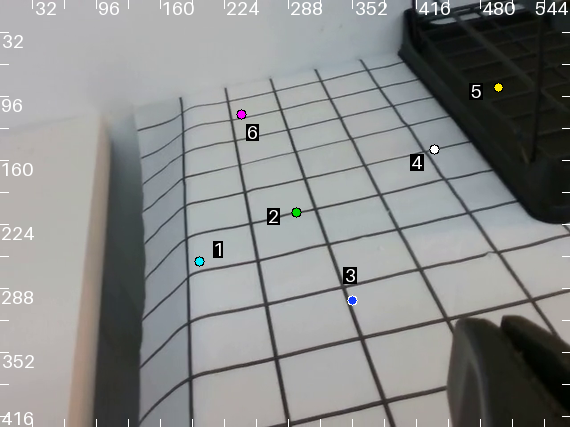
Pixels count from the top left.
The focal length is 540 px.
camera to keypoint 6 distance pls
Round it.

56cm

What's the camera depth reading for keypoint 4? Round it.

46cm

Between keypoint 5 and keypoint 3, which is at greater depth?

Keypoint 5

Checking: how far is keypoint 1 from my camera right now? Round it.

40cm

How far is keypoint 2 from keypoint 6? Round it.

17cm

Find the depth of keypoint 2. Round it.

42cm

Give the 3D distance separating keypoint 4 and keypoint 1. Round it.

22cm

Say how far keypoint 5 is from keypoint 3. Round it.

27cm

